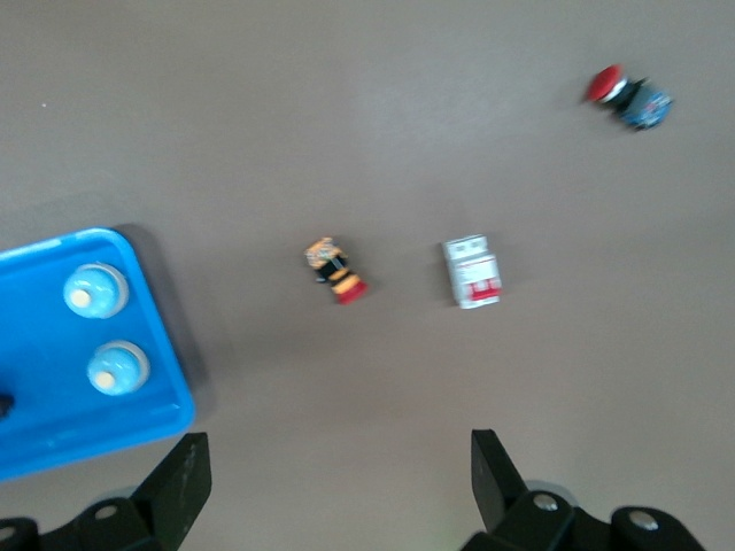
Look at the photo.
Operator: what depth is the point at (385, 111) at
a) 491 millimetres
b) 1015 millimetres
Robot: a) 491 millimetres
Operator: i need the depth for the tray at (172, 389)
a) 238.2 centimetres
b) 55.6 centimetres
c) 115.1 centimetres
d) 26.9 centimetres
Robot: b) 55.6 centimetres
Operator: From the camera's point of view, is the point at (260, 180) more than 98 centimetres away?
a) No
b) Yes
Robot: a) No
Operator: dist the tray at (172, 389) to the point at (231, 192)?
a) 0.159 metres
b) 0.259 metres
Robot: b) 0.259 metres
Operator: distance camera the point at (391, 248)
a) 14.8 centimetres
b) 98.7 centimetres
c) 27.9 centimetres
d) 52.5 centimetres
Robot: d) 52.5 centimetres
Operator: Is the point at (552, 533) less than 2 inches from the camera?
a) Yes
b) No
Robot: b) No
